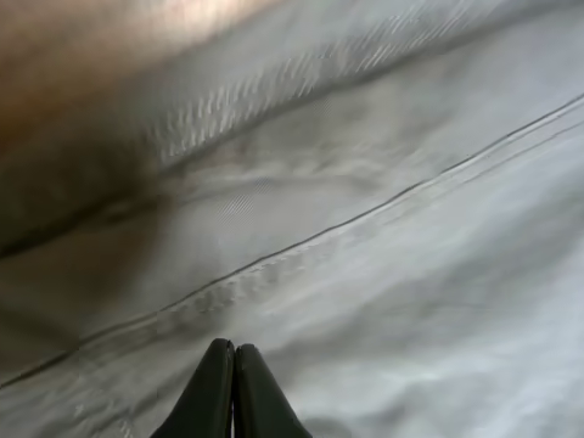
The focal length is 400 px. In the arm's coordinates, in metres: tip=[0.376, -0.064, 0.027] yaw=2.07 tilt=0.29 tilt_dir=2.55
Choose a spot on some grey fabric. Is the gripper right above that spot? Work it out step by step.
Grey fabric: at (382, 239)
Where the gripper would land: (205, 291)
Offset right in the picture: about 0.064 m
Offset up in the picture: about 0.012 m
Picture right, in the arm's axes = (cos(yaw), sin(yaw)) = (cos(2.07), sin(2.07)) = (-0.479, 0.878)
Picture up, in the arm's axes = (-sin(yaw), cos(yaw)) = (-0.878, -0.479)
Move = offset right * picture right + offset up * picture up = 0.064 * (-0.479, 0.878) + 0.012 * (-0.878, -0.479) = (-0.041, 0.050) m
Target = tip + move = (0.376, -0.064) + (-0.041, 0.050) = (0.335, -0.014) m
Distance to move = sqrt((-0.041)^2 + 0.050^2) = 0.065 m
Lined up (within 0.02 m)? 0.065 >= 0.02, so no
